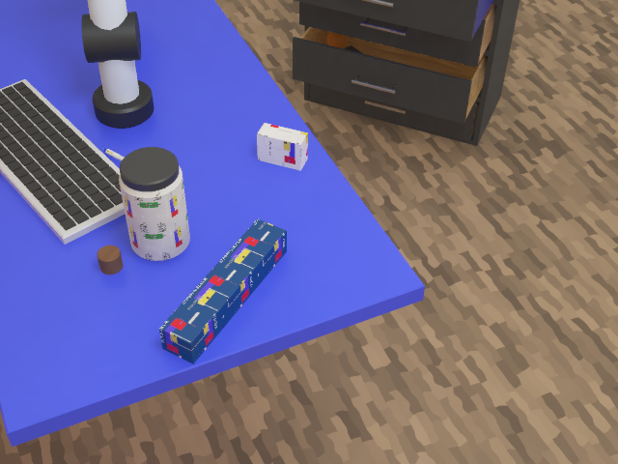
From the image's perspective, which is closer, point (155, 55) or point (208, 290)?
point (208, 290)

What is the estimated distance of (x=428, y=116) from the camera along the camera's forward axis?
2688 mm

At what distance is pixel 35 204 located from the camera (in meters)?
1.185

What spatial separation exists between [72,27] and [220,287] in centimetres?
70.8

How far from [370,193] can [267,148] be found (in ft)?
4.301

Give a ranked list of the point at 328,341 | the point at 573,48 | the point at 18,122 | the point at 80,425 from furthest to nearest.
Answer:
the point at 573,48, the point at 328,341, the point at 80,425, the point at 18,122

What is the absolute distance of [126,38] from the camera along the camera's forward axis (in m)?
1.232

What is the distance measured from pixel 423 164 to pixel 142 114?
1.443m

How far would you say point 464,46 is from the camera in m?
2.381

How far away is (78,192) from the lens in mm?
1198

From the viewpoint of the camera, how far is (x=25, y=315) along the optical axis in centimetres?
106.5

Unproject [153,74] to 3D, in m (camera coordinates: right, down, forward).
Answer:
(-0.254, -0.255, 1.427)

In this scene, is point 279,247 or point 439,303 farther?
point 439,303

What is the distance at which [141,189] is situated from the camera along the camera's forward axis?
3.422ft

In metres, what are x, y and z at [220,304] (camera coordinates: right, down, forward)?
(-0.104, 0.086, 1.028)

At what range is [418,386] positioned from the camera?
2.065 metres

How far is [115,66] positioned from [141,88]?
81mm
